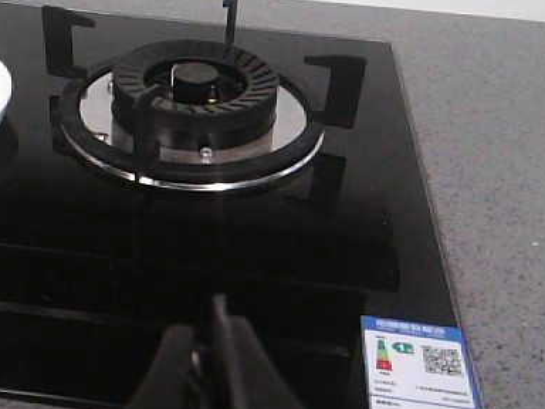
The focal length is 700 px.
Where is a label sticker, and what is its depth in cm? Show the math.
Location: (422, 392)
Endpoints: (368, 391), (473, 381)
Size in pixels = √((473 - 368)² + (391 - 381)²) = 105 px
True size ≈ 4.7 cm
Distance = focal length × true size / size in pixels = 700 × 4.7 / 105 = 31.3 cm
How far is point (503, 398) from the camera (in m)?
0.307
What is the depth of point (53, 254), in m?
0.357
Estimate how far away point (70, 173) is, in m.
0.418
